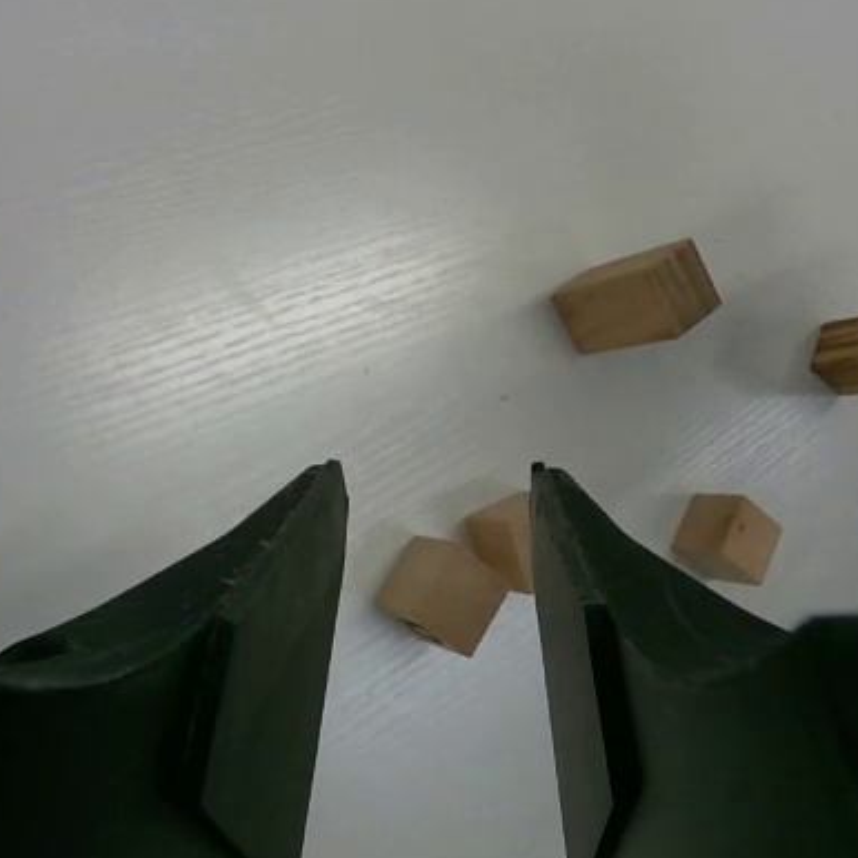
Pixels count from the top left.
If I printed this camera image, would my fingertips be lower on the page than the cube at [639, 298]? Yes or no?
yes
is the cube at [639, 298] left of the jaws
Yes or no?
no
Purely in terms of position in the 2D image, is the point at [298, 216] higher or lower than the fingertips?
higher
